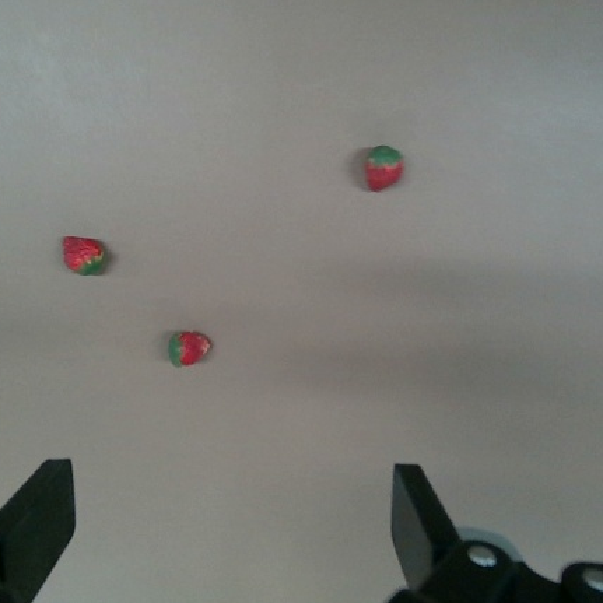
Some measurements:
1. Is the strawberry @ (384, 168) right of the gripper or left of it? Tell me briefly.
Right.
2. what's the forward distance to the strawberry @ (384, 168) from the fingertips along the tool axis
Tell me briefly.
29.2 cm or so.
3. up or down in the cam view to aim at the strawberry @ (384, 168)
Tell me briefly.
Up in the wrist-cam view.
